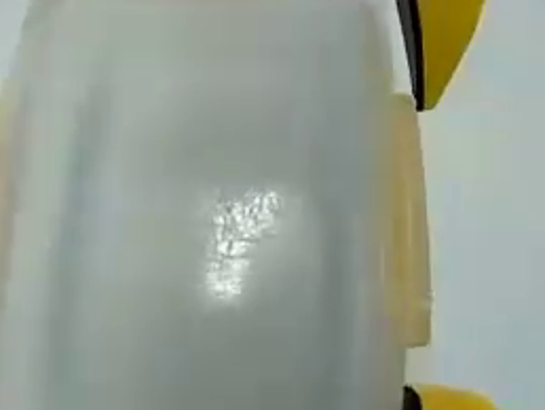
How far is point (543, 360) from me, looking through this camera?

around 0.164 m

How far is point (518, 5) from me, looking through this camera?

around 0.216 m

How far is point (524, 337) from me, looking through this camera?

around 0.167 m

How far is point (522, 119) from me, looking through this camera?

around 0.194 m

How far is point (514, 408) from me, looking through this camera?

around 0.158 m

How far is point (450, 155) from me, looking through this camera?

around 0.186 m

